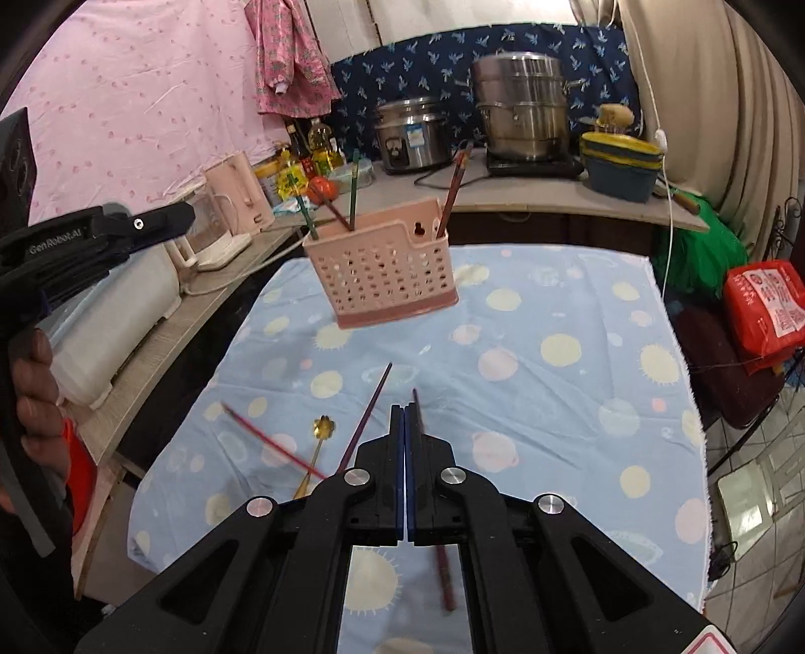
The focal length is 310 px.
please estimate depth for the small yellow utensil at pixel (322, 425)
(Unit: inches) 13.4 inches
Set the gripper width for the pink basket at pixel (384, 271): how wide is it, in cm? 18.0 centimeters
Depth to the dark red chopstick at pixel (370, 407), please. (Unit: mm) 352 millimeters
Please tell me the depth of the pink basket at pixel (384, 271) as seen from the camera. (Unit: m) 0.408 meters
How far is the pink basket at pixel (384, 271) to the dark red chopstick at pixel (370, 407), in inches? 7.0 inches
